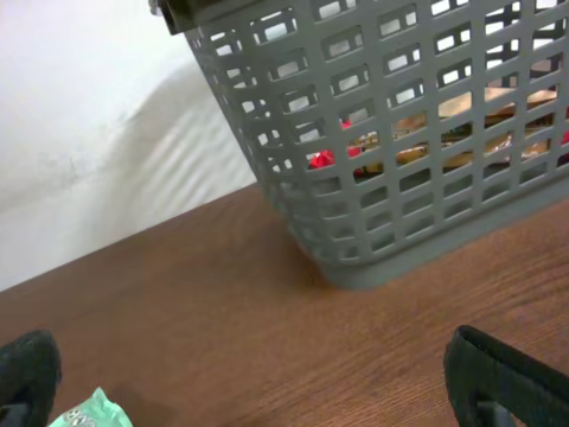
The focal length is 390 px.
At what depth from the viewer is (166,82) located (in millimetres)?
536

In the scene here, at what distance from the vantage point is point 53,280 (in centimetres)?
55.9

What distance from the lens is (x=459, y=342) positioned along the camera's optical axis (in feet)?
0.306

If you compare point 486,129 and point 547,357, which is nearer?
point 547,357

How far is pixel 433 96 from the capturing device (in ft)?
0.855

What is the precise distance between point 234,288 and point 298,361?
0.419 feet

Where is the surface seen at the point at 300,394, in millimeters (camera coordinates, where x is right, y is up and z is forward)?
(11, -133, 282)

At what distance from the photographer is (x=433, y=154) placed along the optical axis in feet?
0.934

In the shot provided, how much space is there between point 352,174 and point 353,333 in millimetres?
131

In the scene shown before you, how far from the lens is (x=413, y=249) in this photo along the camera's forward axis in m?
0.340

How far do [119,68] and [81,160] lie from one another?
0.471 feet

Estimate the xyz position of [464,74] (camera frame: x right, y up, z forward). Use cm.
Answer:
(12.3, 9.6, 27.1)

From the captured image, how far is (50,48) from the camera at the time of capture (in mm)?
482

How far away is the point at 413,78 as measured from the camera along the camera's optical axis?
0.819ft

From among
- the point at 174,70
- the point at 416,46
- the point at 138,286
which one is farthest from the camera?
the point at 174,70

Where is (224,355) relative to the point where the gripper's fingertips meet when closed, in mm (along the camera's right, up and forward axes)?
(-46, -91, 241)

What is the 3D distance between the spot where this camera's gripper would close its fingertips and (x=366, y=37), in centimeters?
19.9

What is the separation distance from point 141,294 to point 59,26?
0.361 metres

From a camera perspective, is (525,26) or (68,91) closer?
(525,26)

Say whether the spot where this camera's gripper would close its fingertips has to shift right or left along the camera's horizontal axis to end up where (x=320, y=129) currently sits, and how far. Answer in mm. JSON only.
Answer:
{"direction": "right", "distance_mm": 30}

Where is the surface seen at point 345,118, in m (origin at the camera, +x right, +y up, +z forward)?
(0.040, 0.063, 0.256)

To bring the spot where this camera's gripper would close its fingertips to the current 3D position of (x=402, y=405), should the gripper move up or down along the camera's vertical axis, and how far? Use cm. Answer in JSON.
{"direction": "down", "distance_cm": 9.2}

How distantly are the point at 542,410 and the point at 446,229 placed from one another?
0.950 feet

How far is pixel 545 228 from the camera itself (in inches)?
13.84

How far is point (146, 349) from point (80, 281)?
0.225 m

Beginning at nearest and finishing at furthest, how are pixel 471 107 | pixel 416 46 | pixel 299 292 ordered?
pixel 416 46
pixel 471 107
pixel 299 292
